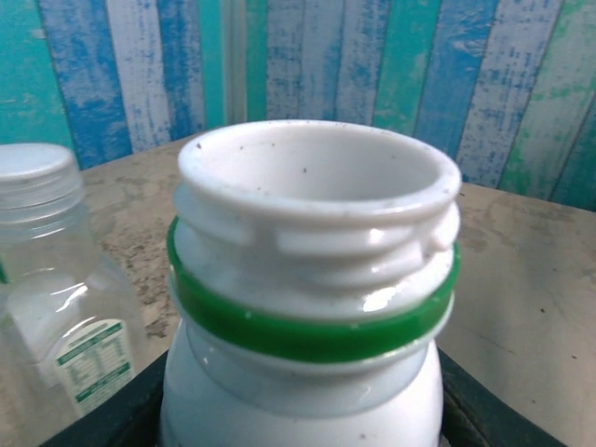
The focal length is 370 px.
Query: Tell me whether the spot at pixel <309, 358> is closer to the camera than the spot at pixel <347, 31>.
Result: yes
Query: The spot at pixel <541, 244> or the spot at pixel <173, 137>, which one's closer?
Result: The spot at pixel <541, 244>.
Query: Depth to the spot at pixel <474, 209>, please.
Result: Looks like 50.9 centimetres.
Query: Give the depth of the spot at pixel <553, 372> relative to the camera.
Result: Roughly 26.8 centimetres from the viewpoint.
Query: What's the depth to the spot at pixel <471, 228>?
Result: Around 45.7 centimetres.
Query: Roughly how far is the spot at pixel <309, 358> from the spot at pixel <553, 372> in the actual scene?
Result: 30.1 centimetres
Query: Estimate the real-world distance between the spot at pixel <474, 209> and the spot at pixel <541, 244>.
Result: 9.9 centimetres
